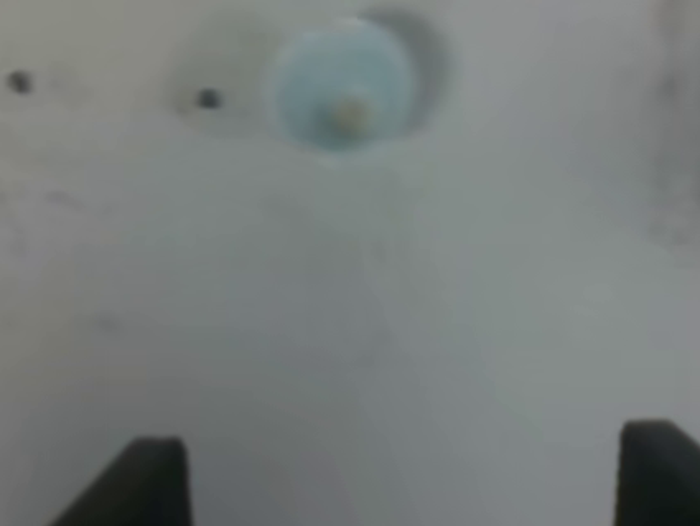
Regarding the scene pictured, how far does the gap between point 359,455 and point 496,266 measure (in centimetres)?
9.6

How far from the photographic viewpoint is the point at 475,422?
407 mm

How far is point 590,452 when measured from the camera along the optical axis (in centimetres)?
40.1

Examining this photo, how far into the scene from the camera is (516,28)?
17.11 inches

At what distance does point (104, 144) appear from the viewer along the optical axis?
0.44 metres

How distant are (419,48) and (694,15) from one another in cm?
11.8

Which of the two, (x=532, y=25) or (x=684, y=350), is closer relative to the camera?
(x=684, y=350)

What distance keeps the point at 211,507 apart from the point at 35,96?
197 millimetres

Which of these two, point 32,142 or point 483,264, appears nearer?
point 483,264

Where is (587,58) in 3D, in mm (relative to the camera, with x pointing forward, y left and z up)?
(429, -102, 88)

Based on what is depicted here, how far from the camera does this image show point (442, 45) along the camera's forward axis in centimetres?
43.7

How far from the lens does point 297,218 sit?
42.9cm

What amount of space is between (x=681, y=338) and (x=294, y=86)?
186 mm

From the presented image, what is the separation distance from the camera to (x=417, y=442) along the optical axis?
40.7 centimetres

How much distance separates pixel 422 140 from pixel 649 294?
0.11 meters

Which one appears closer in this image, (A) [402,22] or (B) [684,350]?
(B) [684,350]

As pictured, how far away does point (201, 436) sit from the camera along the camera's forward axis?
16.38 inches

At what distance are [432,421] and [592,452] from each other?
64mm

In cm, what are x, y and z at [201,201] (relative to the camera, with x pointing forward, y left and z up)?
(43.5, 6.4, 2.6)

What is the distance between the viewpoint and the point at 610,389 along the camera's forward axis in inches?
15.92

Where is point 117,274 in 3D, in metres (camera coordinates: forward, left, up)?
(0.432, 0.099, -0.005)
